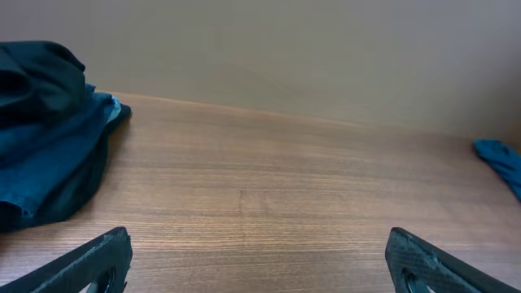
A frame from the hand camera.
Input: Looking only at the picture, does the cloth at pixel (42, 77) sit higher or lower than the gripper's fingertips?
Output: higher
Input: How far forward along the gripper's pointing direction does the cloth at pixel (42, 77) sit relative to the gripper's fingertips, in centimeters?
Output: about 22.9cm
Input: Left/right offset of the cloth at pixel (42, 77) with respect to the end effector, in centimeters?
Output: left: 24.7cm
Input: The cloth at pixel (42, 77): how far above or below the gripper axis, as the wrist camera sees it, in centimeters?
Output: up: 1.3cm
